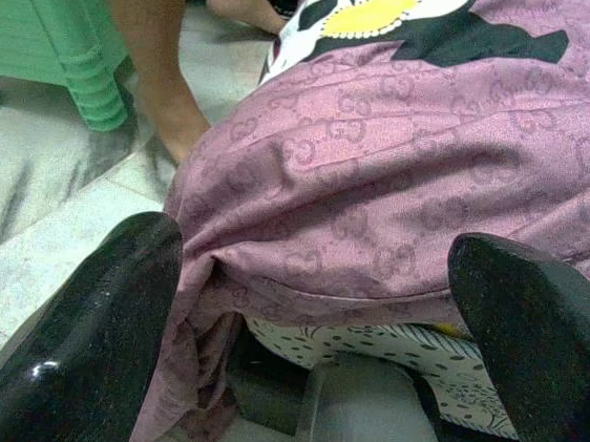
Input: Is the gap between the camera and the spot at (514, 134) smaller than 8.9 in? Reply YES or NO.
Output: YES
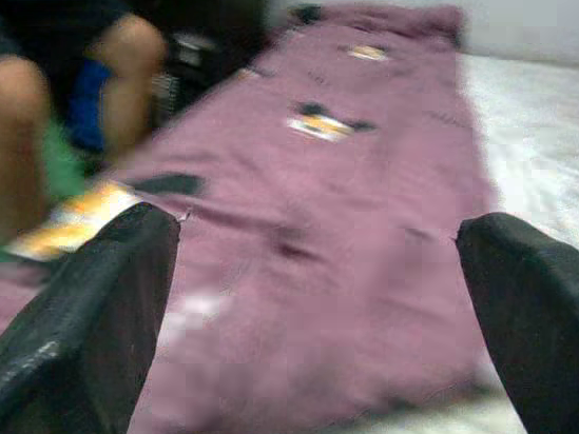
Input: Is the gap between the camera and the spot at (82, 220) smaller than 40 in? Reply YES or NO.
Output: YES
